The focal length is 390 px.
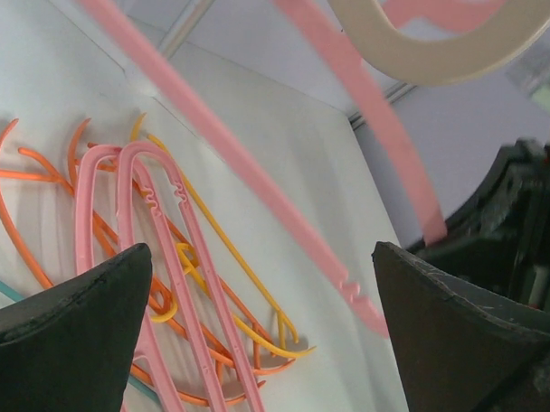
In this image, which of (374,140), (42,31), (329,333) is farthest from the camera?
(374,140)

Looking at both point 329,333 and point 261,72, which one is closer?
point 329,333

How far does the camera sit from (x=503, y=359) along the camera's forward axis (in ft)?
0.229

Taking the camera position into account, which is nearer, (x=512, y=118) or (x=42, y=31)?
(x=42, y=31)

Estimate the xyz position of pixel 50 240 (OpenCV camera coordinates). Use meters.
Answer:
(-0.214, 0.033, 0.364)

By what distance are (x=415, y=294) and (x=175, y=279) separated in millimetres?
330

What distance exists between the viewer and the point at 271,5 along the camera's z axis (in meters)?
0.655

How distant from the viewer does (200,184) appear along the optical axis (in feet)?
1.752

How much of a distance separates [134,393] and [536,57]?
1.291 feet

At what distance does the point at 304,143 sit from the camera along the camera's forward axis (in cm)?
79.0

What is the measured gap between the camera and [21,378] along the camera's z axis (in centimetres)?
7.0

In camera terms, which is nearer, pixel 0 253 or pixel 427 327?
pixel 427 327

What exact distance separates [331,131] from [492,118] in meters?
0.340

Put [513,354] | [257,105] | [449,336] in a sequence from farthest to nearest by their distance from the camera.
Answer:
[257,105]
[449,336]
[513,354]

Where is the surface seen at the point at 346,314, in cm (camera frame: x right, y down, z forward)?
(11.6, 17.6, 63.1)

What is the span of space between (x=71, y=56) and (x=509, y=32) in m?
0.498

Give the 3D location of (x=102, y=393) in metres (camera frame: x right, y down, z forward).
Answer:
(-0.047, 0.051, 0.104)

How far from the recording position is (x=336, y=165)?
848mm

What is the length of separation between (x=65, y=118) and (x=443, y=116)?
78.9cm

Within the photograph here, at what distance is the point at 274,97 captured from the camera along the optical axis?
795mm

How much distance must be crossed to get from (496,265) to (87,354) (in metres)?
0.239

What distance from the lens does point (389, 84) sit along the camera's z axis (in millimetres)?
952

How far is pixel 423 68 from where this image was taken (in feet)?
0.531
